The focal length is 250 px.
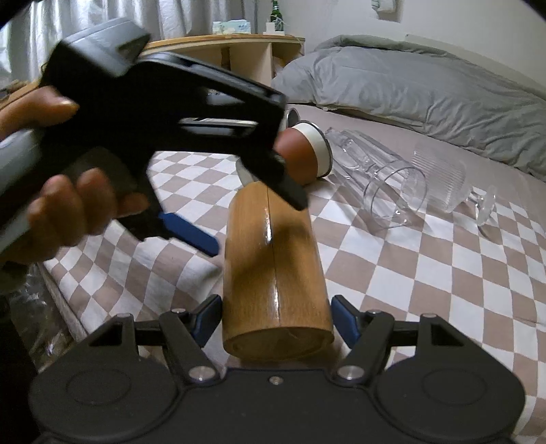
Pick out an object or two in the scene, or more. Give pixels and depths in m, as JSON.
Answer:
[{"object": "wooden-brown cup", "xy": [274, 273], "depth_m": 0.130}]

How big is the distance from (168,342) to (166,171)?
0.388 meters

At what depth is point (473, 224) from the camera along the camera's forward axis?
26.8 centimetres

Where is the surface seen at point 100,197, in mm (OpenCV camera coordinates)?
(-88, -20, 101)

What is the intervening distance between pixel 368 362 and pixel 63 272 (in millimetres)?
389

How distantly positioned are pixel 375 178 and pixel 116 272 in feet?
1.024

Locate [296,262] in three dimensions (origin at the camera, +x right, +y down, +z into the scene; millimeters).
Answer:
(9, 13, 137)

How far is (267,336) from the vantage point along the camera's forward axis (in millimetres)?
115

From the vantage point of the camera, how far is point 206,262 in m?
0.238

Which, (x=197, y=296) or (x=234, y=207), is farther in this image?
(x=197, y=296)

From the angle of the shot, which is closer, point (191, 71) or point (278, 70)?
point (191, 71)

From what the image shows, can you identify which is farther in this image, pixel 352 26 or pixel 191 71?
pixel 352 26

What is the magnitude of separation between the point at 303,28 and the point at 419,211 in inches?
54.15

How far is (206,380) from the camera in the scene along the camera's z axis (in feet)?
0.175

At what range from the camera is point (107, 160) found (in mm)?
104

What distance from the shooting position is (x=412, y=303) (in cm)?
19.3

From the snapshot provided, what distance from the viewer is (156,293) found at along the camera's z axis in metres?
0.233

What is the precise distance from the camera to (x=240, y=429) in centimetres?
3.9
